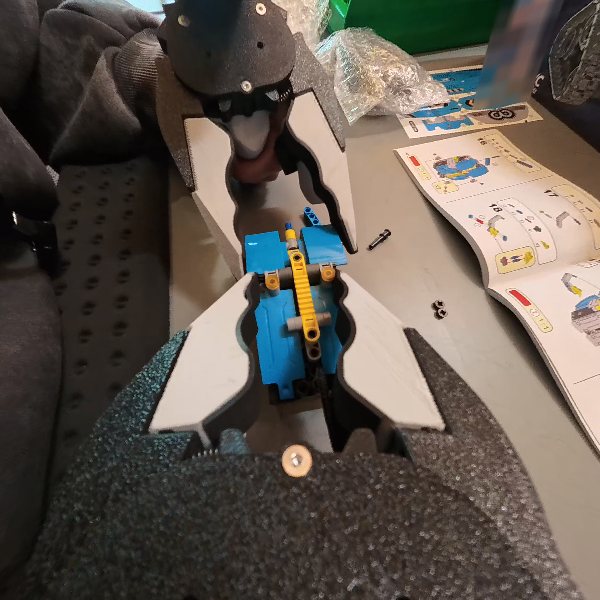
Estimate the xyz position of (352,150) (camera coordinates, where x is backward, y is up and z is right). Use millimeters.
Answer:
(-286, 170, 59)

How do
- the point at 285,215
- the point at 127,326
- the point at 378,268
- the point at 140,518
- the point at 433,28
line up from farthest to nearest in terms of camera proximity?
the point at 433,28 > the point at 285,215 > the point at 378,268 > the point at 127,326 > the point at 140,518

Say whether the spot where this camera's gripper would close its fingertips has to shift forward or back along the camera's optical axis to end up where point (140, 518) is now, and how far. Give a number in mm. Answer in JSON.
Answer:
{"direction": "back", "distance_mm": 108}

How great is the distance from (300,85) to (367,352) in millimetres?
166

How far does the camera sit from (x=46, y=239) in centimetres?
20.0

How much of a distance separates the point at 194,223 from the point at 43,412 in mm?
178

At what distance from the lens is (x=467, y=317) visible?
0.662ft

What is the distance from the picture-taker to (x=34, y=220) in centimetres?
21.6

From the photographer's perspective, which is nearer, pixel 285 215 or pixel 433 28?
pixel 285 215

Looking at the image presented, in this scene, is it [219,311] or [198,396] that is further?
[219,311]

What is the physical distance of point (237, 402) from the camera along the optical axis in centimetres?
6.8

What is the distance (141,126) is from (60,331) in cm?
19.2

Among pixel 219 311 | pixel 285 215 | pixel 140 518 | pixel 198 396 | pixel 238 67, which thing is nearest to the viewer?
pixel 140 518

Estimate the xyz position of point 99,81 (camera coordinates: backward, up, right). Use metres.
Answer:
(-0.208, 0.181, -0.166)

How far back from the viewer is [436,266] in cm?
22.2

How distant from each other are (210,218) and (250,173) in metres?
0.08

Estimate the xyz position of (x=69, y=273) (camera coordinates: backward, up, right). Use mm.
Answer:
(-197, 21, -180)

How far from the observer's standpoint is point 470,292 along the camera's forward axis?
0.692 ft

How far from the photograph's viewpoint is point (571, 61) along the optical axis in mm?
276

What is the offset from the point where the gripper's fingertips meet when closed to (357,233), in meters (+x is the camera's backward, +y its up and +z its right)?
(-0.085, 0.047, 0.055)

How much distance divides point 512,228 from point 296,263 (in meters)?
0.20

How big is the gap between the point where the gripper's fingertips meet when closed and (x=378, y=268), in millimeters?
100

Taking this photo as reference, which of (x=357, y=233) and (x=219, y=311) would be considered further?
(x=357, y=233)

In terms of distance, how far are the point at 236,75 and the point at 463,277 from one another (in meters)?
0.22

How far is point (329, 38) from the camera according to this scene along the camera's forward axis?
0.30 m

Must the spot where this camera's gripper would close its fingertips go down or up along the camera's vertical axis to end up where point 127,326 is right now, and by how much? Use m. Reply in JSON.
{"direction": "down", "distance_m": 0.034}

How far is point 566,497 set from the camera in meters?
0.15
